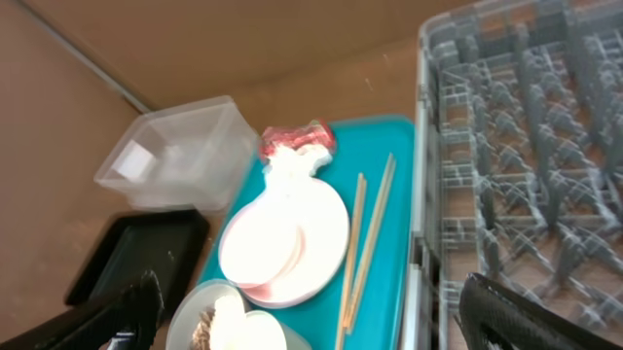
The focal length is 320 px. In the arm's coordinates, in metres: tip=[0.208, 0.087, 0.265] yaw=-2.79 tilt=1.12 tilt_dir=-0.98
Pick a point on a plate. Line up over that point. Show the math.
Plate: pixel (287, 238)
Going straight down, the gripper lands: below the image
Error right in the image ≈ -0.162 m
Error up in the image ≈ 0.162 m
Image right, in the arm's axes = (cos(yaw), sin(yaw)) = (cos(-2.79), sin(-2.79)) = (-0.939, -0.344)
Image up, in the arm's axes = (-sin(yaw), cos(yaw)) = (0.344, -0.939)
Move = error right × image right + error up × image up = -0.162 × (-0.939, -0.344) + 0.162 × (0.344, -0.939) = (0.208, -0.096) m
Target = tip + move = (0.208, 0.087) + (0.208, -0.096) = (0.416, -0.009) m
Distance to move = √(0.208² + (-0.096)²) = 0.229 m
Lined up before moving (within 0.02 m)? 0.229 ≥ 0.02, so no
